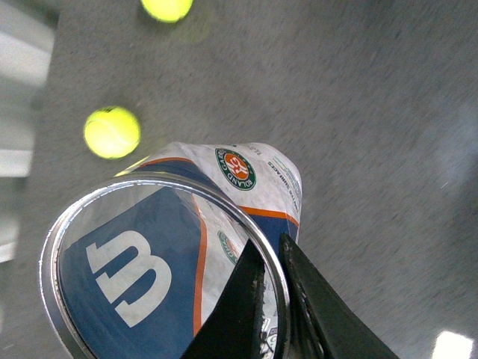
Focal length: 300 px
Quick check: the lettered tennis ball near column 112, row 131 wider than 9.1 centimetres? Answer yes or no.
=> no
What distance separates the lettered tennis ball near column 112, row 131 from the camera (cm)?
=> 37.2
